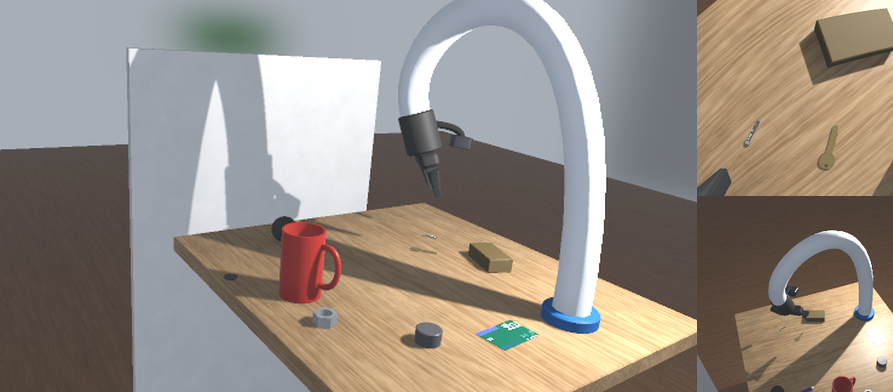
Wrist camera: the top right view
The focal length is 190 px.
### Would pixel <806, 18> be more than 8.5 centimeters from the camera in this shot? Return a boolean.
true

### Distance from the block seen at <856, 36> to the key seen at <829, 154>? Round it.
13 centimeters

### How far is pixel <806, 18> from the bolt seen at <752, 133>? Round it.
15 centimeters

### How far is the block seen at <856, 36> from me, looking through this camera? Round it.
18 centimeters

